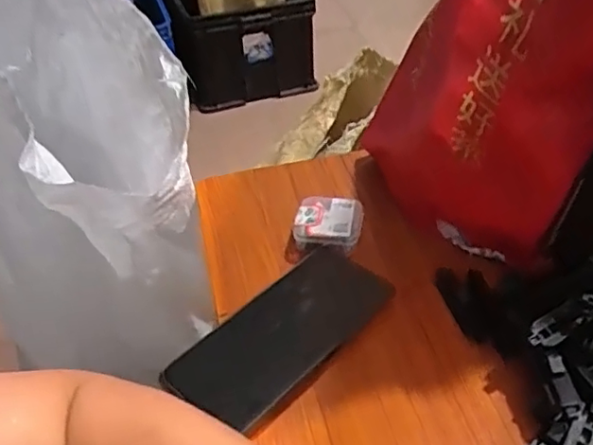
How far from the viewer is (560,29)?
301 millimetres

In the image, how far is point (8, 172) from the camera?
0.618 m

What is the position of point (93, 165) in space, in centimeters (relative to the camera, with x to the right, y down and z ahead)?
(-24.5, -6.9, 72.4)

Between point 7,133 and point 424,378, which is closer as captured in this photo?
point 424,378

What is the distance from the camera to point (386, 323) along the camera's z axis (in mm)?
432

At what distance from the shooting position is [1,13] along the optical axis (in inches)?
23.97

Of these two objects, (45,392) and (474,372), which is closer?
(45,392)

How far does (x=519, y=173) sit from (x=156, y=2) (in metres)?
1.174

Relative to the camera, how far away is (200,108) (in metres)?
1.724

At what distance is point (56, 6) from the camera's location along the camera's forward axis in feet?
2.165

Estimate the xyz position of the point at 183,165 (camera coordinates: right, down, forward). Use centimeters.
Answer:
(-9.6, -4.9, 50.7)

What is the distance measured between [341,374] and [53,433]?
19.6 cm

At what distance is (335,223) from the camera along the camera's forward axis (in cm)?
48.2

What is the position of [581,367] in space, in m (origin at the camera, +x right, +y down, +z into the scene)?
(0.178, 0.091, 0.359)

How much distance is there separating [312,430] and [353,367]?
0.192 feet

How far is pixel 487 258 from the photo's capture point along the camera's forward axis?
0.466m

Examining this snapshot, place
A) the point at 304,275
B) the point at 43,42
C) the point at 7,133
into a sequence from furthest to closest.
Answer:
1. the point at 43,42
2. the point at 7,133
3. the point at 304,275

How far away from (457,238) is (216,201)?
23.3 cm

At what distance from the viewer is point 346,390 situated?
0.390 m

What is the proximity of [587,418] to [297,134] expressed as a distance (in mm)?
562

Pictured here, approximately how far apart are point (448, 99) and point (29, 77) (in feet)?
1.537

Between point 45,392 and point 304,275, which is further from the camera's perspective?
point 304,275

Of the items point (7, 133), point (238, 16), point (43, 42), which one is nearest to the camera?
point (7, 133)
